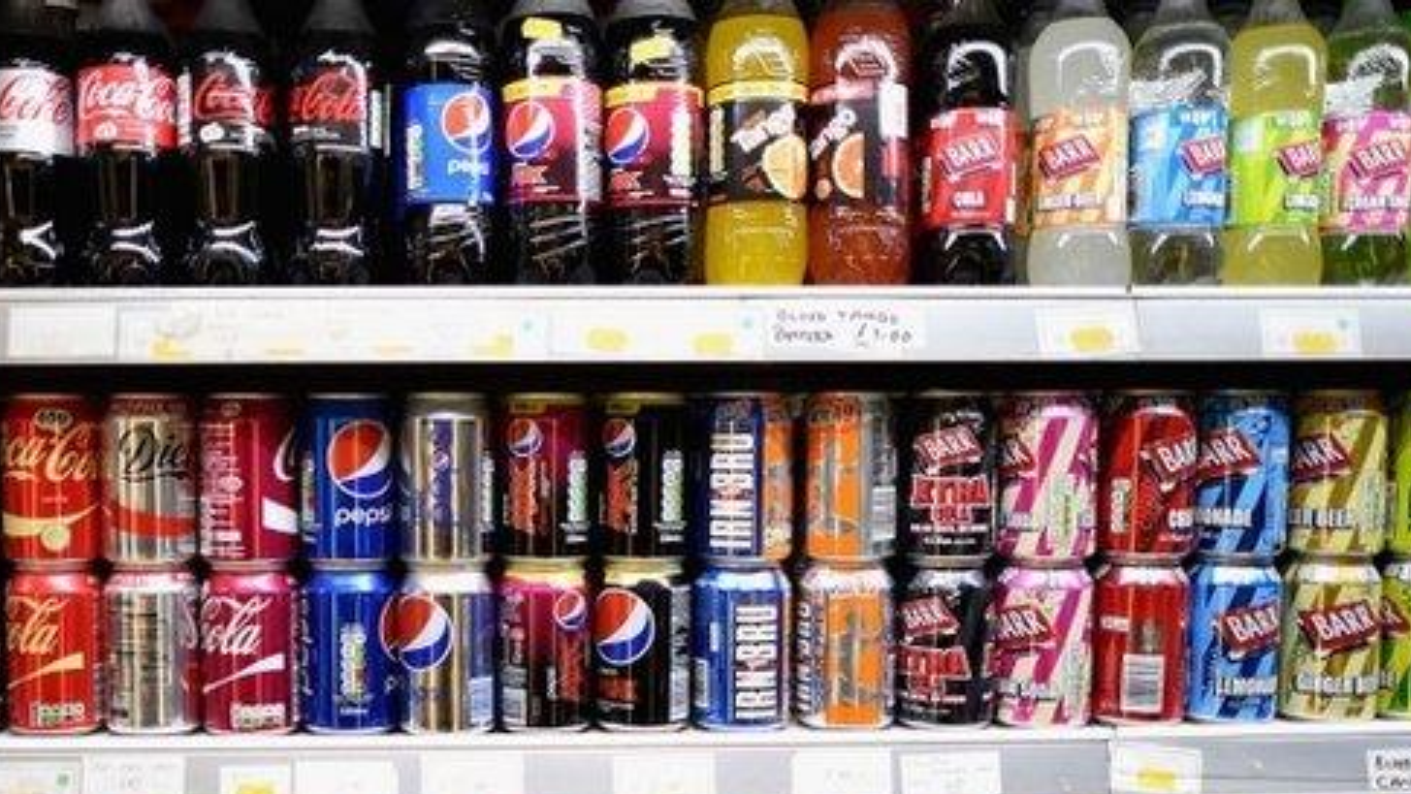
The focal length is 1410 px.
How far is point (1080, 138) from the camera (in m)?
0.950
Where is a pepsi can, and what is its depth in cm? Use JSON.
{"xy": [644, 647], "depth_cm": 96.4}
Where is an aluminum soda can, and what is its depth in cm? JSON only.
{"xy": [545, 647], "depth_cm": 96.3}
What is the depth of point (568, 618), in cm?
96.2
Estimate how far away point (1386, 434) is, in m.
0.979
